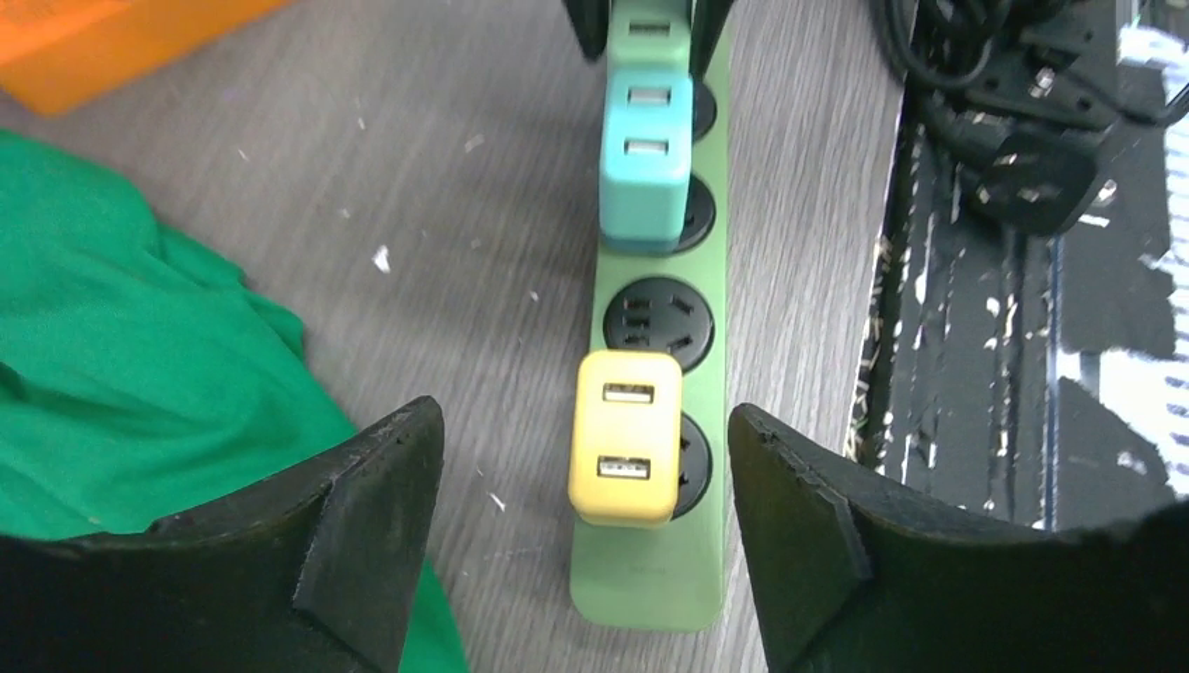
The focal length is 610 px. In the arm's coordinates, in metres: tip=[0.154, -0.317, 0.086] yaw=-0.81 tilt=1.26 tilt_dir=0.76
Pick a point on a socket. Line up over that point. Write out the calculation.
Socket: at (658, 318)
Going straight down, the gripper lands at: (584, 417)
Error right in the image ≈ 0.024 m
Error up in the image ≈ 0.042 m
Image right, in the arm's axes = (cos(yaw), sin(yaw)) = (cos(-0.81), sin(-0.81)) = (0.689, -0.724)
Image up, in the arm's axes = (-sin(yaw), cos(yaw)) = (0.724, 0.689)
Move = error right × image right + error up × image up = 0.024 × (0.689, -0.724) + 0.042 × (0.724, 0.689) = (0.047, 0.012) m
New position = tip + move = (0.154, -0.317) + (0.047, 0.012) = (0.201, -0.305) m
Length of the move = √(0.047² + 0.012²) = 0.049 m
Lined up before moving (within 0.02 m)? 0.049 ≥ 0.02, so no
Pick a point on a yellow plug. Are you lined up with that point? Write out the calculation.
Yellow plug: at (626, 449)
Going straight down, the gripper lands at: (584, 417)
Error right in the image ≈ 0.010 m
Error up in the image ≈ -0.008 m
Image right, in the arm's axes = (cos(yaw), sin(yaw)) = (cos(-0.81), sin(-0.81)) = (0.689, -0.724)
Image up, in the arm's axes = (-sin(yaw), cos(yaw)) = (0.724, 0.689)
Move = error right × image right + error up × image up = 0.010 × (0.689, -0.724) + (-0.008) × (0.724, 0.689) = (0.001, -0.013) m
New position = tip + move = (0.154, -0.317) + (0.001, -0.013) = (0.155, -0.330) m
Length of the move = √(0.001² + (-0.013)²) = 0.013 m
Lined up (within 0.02 m)? 0.013 < 0.02, so yes
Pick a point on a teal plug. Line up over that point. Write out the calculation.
Teal plug: at (645, 164)
Going straight down, the gripper lands at: (584, 417)
Error right in the image ≈ 0.016 m
Error up in the image ≈ 0.069 m
Image right, in the arm's axes = (cos(yaw), sin(yaw)) = (cos(-0.81), sin(-0.81)) = (0.689, -0.724)
Image up, in the arm's axes = (-sin(yaw), cos(yaw)) = (0.724, 0.689)
Move = error right × image right + error up × image up = 0.016 × (0.689, -0.724) + 0.069 × (0.724, 0.689) = (0.061, 0.036) m
New position = tip + move = (0.154, -0.317) + (0.061, 0.036) = (0.215, -0.281) m
Length of the move = √(0.061² + 0.036²) = 0.071 m
Lined up before moving (within 0.02 m)? 0.071 ≥ 0.02, so no
